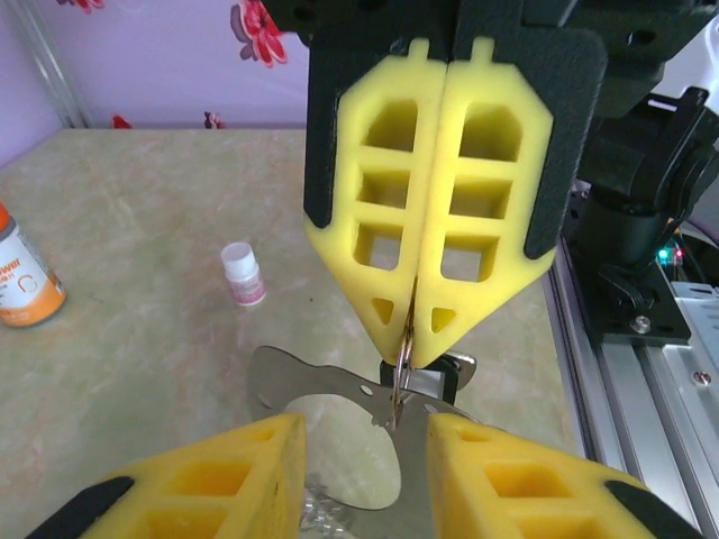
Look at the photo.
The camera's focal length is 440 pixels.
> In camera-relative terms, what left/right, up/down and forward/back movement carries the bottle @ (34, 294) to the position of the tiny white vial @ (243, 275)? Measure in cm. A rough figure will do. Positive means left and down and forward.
(-18, -2, 0)
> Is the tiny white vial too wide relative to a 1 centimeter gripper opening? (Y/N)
Y
